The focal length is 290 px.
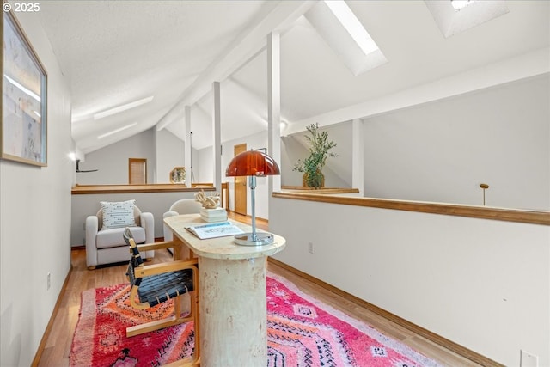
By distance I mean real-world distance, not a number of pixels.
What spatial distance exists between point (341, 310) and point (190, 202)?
8.26 ft

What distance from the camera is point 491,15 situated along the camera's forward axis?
2416 millimetres

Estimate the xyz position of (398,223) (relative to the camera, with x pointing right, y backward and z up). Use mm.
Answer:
(888, -2061, -291)

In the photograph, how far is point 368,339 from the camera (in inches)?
72.9

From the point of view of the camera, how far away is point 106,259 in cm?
330

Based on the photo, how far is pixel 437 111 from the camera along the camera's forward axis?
11.5 feet

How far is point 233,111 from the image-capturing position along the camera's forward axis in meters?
6.61

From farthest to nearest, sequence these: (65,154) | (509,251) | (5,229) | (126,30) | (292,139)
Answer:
(292,139), (65,154), (126,30), (509,251), (5,229)

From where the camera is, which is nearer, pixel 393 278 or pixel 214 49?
pixel 393 278

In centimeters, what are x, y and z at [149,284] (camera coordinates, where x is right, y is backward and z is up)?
(-74, -169, -59)

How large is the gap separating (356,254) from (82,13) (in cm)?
258

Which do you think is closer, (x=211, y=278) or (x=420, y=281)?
(x=211, y=278)

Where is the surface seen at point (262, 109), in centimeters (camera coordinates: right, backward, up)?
(-25, -569, 147)

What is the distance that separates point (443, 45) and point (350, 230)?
2.07 m

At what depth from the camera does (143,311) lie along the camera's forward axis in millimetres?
2258

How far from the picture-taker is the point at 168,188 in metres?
4.66

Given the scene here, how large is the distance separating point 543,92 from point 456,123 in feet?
2.78

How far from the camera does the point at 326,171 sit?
6109 mm

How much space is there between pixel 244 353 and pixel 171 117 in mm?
7445

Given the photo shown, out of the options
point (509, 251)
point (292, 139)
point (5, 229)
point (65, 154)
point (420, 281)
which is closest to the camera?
point (5, 229)

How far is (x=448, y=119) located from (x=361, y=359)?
3022 millimetres

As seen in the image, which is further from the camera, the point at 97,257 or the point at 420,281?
the point at 97,257

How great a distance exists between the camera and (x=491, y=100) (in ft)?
9.98
